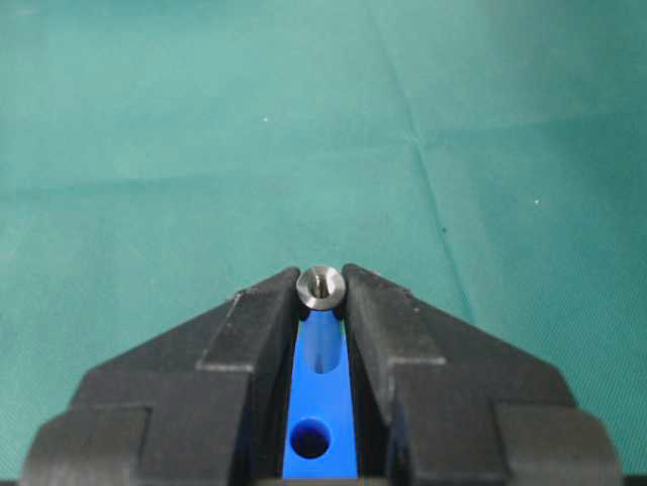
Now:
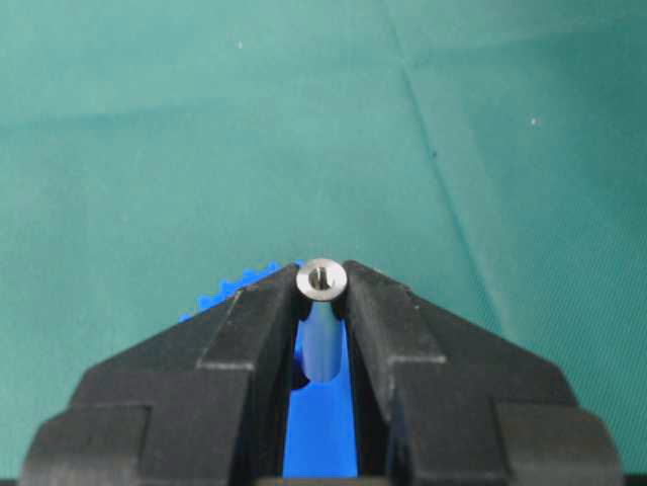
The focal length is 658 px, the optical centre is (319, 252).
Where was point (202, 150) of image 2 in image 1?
[227, 218]
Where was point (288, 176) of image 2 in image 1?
[306, 245]
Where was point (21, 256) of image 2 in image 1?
[55, 313]
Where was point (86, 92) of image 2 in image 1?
[121, 159]
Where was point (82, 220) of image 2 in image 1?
[113, 280]
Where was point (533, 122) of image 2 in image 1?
[536, 202]
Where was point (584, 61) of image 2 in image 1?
[586, 145]
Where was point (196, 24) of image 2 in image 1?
[225, 99]
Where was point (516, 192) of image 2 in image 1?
[519, 268]
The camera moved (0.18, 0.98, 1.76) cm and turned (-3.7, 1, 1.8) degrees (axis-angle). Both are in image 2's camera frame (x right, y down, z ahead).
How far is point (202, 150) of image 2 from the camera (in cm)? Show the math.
In image 1: (227, 218)
Lens distortion: small
Corrected for the turn = (227, 218) rotated by (3.7, -1, -1.8) degrees = (213, 178)
Shift in y = 178 − 150 = 28 px
Pixels from centre = 178 − 252 = -74 px
Depth = (focal length × move down − pixels from centre × move ahead) / shift = (658 × 0.98 − (-74) × 1.76) / 28 = (644.84 − (-130.24)) / 28 = 775.08 / 28 = 27.7 cm
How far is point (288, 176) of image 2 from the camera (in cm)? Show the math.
In image 1: (306, 245)
Lens distortion: small
Corrected for the turn = (306, 245) rotated by (3.7, -1, -1.8) degrees = (294, 203)
Shift in y = 203 − 176 = 27 px
Pixels from centre = 203 − 252 = -49 px
Depth = (focal length × move down − pixels from centre × move ahead) / shift = (658 × 0.98 − (-49) × 1.76) / 27 = (644.84 − (-86.24)) / 27 = 731.08 / 27 = 27.1 cm
